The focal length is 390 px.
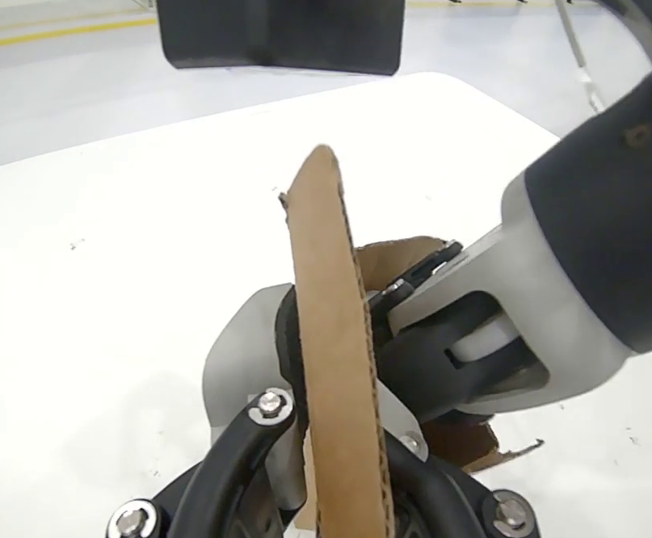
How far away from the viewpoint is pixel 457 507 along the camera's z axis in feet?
0.21

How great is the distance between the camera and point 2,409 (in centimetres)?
20.9

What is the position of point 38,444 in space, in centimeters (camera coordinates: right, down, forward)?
(-16.0, 9.6, 19.9)

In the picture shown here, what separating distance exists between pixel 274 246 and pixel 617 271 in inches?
11.23

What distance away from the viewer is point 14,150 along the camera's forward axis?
4.756 feet

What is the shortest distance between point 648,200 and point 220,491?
9.4cm

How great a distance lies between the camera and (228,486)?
0.230 ft

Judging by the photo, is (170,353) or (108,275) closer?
(170,353)

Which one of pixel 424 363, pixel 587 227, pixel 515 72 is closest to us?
pixel 587 227

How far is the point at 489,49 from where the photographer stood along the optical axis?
3.27 m

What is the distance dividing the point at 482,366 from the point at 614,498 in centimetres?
23.2

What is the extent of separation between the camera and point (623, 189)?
6.9 cm

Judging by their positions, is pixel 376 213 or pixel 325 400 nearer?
pixel 325 400

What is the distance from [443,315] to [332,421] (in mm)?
39

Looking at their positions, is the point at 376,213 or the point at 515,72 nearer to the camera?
the point at 376,213

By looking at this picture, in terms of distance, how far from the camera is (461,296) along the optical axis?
89 millimetres

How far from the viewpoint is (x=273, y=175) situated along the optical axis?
0.41m

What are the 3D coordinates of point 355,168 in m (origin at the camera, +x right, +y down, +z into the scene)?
(0.032, -0.108, 0.440)

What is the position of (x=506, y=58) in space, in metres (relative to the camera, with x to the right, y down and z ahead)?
(1.435, -1.675, 3.235)

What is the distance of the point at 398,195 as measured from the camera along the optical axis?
417mm

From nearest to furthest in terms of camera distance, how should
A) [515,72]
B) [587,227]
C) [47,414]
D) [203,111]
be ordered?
1. [587,227]
2. [47,414]
3. [203,111]
4. [515,72]

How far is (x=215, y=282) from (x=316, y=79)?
2277 millimetres

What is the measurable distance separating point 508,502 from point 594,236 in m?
0.05
